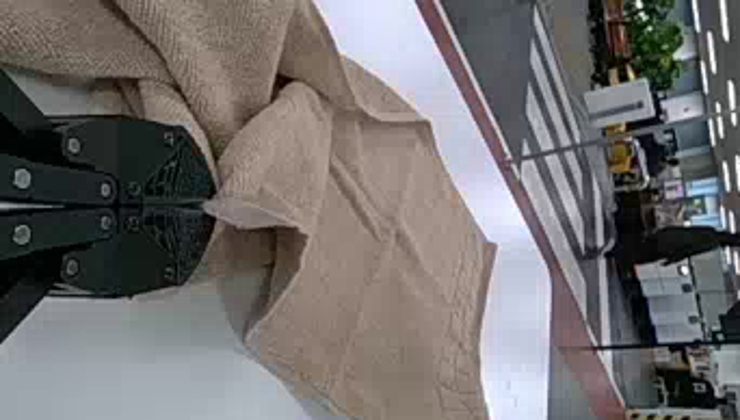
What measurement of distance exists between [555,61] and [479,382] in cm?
678.4

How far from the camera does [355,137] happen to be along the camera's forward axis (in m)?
0.424

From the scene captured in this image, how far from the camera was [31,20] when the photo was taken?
23.2 centimetres

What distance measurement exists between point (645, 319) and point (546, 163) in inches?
172.13

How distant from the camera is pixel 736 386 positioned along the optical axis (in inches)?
256.53

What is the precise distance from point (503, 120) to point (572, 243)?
2.164 m

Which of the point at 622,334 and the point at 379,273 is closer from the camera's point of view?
the point at 379,273

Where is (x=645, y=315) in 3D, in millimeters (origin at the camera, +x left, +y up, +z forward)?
(-4459, -1697, 7517)

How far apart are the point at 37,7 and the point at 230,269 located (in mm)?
181

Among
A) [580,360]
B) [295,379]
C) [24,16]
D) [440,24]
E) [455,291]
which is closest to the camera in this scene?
[24,16]

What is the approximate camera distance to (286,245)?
0.333 meters

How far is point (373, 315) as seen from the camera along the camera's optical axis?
16.24 inches

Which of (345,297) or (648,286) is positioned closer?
(345,297)

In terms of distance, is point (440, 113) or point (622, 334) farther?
point (622, 334)

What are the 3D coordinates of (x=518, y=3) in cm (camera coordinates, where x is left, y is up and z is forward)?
(-166.2, 232.3, 520.5)

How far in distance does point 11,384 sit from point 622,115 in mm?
7886

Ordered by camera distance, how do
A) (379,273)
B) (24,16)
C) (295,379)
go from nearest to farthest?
(24,16)
(295,379)
(379,273)

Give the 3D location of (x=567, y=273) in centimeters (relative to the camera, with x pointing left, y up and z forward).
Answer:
(-201.2, -64.8, 475.0)

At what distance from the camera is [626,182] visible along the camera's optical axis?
8139mm

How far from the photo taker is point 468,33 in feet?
11.388

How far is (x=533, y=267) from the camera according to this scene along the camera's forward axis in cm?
82.8

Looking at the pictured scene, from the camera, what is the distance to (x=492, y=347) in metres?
0.625

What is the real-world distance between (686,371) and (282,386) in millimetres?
8170
